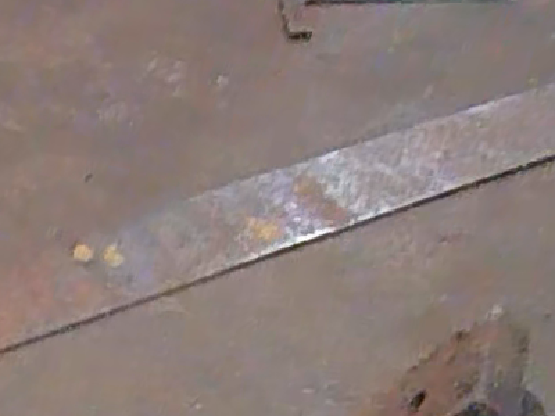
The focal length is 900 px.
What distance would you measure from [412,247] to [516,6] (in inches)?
21.60

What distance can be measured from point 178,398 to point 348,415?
0.116 meters

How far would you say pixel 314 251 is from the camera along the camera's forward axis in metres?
0.751

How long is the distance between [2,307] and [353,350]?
0.880ft

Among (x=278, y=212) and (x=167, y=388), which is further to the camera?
(x=278, y=212)

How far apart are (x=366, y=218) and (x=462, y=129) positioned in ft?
0.549

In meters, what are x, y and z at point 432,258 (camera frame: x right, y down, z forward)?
(0.125, 0.042, 0.756)

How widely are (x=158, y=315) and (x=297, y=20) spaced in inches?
21.23

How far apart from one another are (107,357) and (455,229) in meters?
0.322

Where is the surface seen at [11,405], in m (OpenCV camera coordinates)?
(-0.181, 0.135, 0.592)

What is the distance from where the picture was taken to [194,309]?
68.7 centimetres

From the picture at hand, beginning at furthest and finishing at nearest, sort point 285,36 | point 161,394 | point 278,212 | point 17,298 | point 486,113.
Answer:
point 285,36, point 486,113, point 278,212, point 17,298, point 161,394

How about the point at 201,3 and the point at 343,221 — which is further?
the point at 201,3

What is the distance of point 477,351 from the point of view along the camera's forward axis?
52.5 cm

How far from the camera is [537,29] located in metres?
1.179

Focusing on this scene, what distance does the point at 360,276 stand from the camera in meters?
0.732

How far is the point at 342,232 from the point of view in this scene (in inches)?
30.43

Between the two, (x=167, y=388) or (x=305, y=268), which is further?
(x=305, y=268)

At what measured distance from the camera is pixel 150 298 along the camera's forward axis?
69.2cm

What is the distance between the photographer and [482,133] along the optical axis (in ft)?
2.951

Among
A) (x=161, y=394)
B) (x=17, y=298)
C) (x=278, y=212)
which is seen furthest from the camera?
(x=278, y=212)

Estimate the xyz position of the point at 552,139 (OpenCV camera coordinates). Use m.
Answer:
(0.262, -0.065, 0.907)

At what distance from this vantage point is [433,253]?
0.762 m
